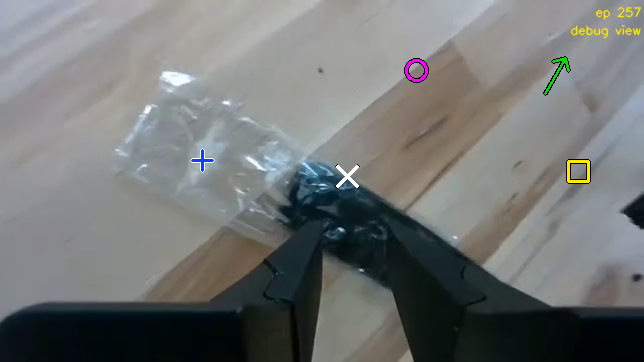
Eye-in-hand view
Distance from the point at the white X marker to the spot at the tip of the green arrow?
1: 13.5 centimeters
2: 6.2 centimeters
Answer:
1
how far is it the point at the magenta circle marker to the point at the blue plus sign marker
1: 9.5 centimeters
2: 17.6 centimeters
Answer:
1
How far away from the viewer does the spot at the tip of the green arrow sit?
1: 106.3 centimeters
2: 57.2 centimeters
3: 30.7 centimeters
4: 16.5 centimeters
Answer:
4
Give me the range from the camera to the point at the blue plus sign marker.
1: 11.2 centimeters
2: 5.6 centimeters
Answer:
1
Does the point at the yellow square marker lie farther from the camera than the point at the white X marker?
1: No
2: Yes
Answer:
2
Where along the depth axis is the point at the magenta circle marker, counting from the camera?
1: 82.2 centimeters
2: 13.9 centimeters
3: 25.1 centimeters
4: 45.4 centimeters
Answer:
2
